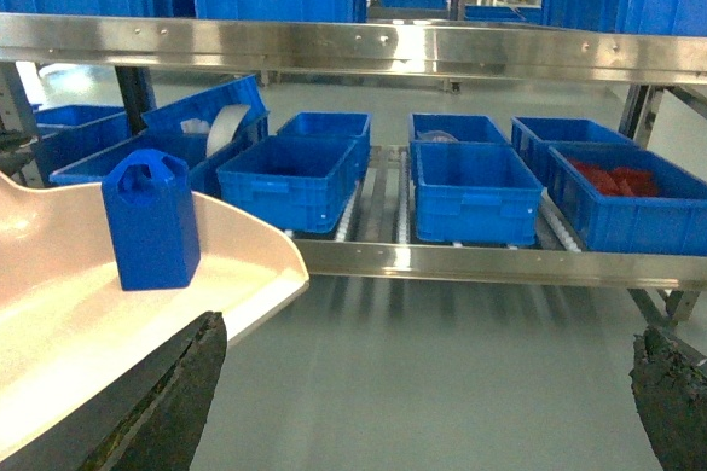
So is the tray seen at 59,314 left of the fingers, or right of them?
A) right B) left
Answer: B
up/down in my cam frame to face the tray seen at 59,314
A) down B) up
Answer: A
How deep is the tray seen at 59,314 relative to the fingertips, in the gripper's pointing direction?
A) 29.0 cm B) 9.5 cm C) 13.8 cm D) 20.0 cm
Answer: C
